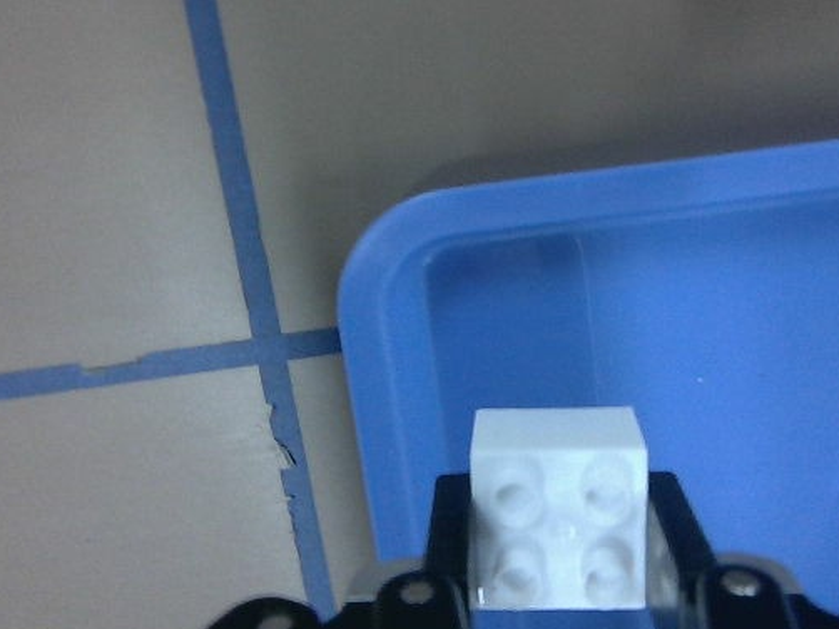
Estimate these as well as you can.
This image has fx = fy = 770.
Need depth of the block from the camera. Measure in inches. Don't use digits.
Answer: six inches
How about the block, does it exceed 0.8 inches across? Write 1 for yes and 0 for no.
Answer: 1
